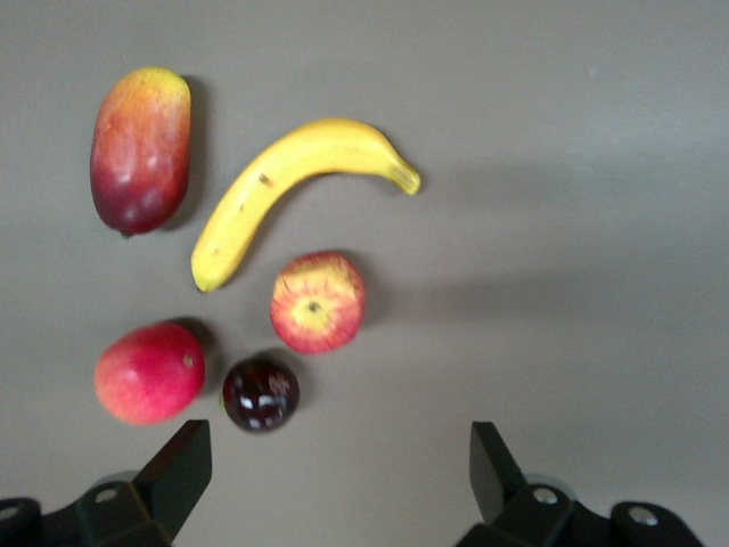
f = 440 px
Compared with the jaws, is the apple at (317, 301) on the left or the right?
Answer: From what I can see, left.
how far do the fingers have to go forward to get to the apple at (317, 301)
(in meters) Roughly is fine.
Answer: About 0.14m.
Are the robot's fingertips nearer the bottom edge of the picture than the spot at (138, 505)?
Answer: No.
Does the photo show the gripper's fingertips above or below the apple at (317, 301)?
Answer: In the photo, the gripper's fingertips are below the apple at (317, 301).
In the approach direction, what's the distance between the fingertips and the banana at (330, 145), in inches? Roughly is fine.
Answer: 6in or so.
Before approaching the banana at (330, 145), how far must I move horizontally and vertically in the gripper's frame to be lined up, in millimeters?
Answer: Shift 16mm left and 142mm up.
